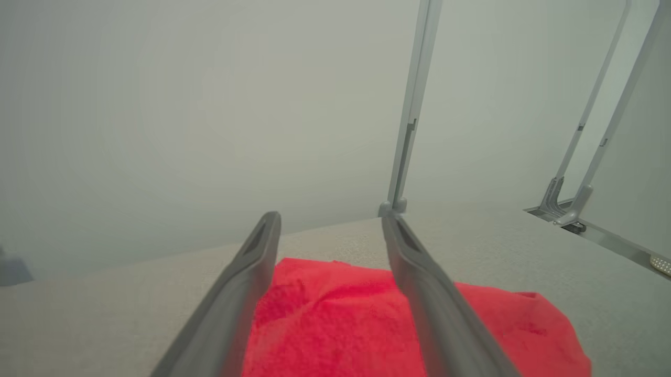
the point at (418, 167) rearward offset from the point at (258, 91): 29.6 cm.
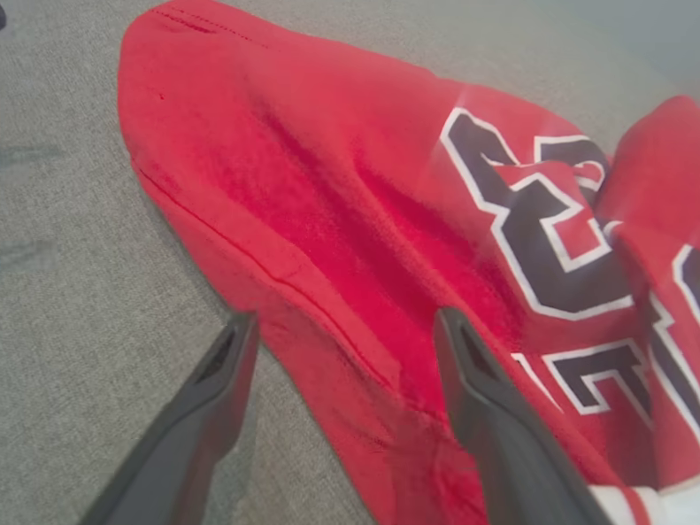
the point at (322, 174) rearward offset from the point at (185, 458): 7.8 cm.
